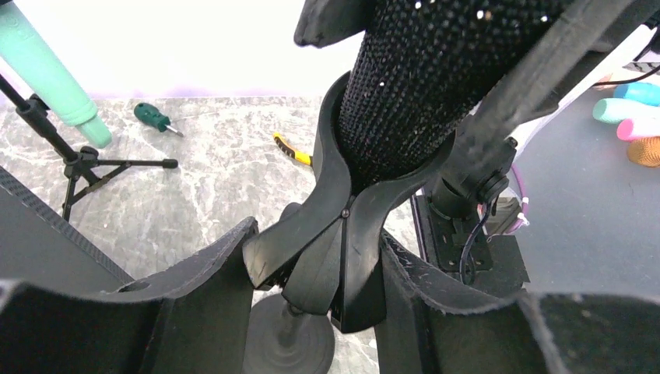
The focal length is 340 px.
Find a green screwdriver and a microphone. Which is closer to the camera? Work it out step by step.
Green screwdriver: at (147, 113), depth ≈ 55.4 cm
Microphone: at (26, 54), depth ≈ 26.8 cm
Compare the depths: 26.8 < 55.4
Answer: microphone
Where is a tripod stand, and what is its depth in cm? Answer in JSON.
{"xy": [81, 161], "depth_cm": 44.5}
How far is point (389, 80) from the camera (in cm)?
8.8
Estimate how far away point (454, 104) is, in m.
0.09
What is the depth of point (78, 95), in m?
0.30
